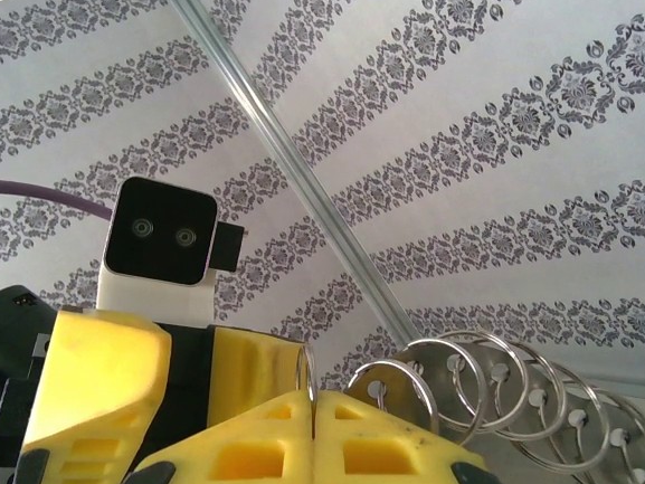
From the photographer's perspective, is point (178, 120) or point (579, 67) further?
point (178, 120)

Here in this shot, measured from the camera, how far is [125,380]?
9.5 centimetres

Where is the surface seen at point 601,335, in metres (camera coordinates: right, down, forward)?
(0.349, 0.117, 0.550)

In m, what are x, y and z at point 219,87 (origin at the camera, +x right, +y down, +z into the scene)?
(-0.195, -0.292, 0.830)

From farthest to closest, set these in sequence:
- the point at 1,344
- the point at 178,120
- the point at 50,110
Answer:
the point at 178,120 → the point at 50,110 → the point at 1,344

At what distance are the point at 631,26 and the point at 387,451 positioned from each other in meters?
0.432

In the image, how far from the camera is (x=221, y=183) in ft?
2.641

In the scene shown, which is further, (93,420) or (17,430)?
(17,430)

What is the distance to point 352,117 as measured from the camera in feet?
2.228

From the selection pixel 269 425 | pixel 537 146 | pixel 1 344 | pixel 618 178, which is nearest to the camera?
pixel 269 425

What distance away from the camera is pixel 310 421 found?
0.076 meters

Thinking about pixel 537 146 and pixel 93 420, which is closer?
pixel 93 420

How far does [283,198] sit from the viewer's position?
85.0 cm

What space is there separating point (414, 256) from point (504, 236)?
0.643ft

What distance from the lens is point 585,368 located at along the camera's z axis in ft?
1.961

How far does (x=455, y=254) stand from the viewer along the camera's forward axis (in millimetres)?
675

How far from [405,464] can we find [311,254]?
788 mm

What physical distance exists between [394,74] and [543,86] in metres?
0.195

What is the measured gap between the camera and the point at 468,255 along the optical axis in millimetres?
655

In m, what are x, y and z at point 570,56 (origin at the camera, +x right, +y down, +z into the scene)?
(0.228, -0.170, 0.407)

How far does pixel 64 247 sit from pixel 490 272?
0.652m

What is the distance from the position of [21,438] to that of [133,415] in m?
0.083

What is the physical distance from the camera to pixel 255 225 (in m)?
0.820
